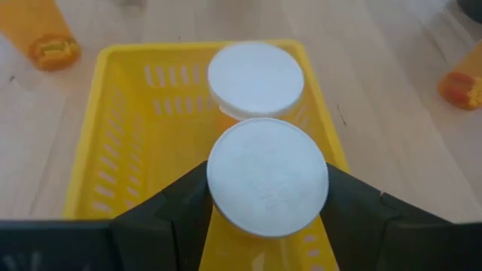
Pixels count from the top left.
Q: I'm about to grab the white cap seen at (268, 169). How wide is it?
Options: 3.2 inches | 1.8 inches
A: 1.8 inches
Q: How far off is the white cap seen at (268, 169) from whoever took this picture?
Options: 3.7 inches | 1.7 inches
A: 3.7 inches
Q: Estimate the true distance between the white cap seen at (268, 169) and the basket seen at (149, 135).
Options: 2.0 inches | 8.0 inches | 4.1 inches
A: 4.1 inches
